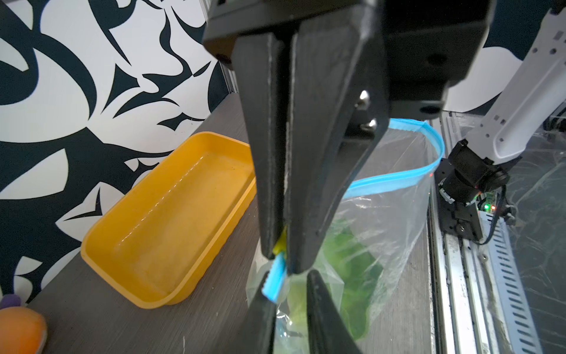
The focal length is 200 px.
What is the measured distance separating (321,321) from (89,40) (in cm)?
61.7

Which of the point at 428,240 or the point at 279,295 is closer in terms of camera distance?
the point at 279,295

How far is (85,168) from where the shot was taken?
1.433 feet

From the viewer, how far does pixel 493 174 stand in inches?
13.39

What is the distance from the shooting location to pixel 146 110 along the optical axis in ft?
1.771

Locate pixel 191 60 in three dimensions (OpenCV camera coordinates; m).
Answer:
(-0.318, -0.335, 0.643)

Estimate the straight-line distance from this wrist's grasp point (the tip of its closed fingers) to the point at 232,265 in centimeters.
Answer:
34.9

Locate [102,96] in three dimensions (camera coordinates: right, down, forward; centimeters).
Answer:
(-42.0, -15.6, 44.3)

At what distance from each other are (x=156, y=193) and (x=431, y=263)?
613mm

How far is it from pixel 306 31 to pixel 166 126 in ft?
2.197

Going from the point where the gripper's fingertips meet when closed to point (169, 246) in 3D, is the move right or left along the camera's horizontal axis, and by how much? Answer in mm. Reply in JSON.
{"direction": "left", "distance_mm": 255}

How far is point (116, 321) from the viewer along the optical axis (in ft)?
1.154

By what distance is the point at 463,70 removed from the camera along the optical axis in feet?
0.223

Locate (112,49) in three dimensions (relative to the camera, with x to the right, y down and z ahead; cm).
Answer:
(-39.9, -25.5, 44.6)

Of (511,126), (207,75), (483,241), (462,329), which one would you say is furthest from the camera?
(207,75)

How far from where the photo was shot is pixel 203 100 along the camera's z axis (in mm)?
722

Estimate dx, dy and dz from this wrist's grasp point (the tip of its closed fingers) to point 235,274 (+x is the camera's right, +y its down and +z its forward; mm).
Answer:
(-104, 142, 293)

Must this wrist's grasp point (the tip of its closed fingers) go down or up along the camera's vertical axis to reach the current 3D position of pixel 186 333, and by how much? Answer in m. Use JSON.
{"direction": "down", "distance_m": 0.210}

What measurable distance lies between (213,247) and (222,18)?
370mm

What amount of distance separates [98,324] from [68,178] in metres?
0.277

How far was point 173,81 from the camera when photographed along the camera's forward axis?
60.2 cm

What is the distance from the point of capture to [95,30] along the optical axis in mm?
411

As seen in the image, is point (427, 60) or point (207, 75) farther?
point (207, 75)

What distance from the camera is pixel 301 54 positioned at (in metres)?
0.058

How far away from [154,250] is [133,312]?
0.102 metres

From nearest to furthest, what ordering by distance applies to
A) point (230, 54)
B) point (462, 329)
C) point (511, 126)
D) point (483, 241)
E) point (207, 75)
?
point (230, 54) → point (511, 126) → point (462, 329) → point (483, 241) → point (207, 75)
